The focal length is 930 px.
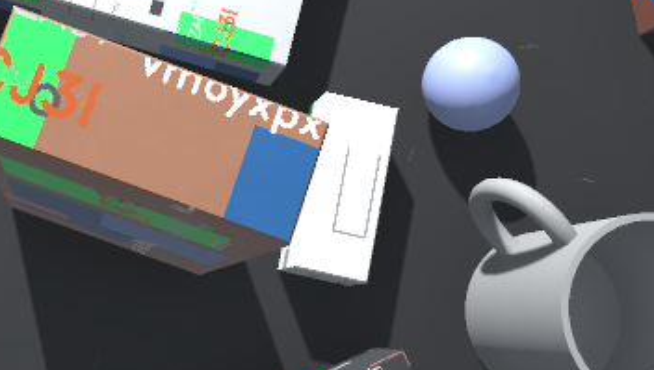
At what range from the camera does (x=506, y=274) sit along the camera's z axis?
437 mm

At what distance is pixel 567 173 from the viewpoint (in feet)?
1.616

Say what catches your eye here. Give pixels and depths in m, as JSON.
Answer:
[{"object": "ball", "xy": [470, 84], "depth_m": 0.439}, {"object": "box", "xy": [342, 192], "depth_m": 0.427}]

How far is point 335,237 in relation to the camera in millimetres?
423

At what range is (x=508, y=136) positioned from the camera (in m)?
0.487

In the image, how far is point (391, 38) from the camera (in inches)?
18.83
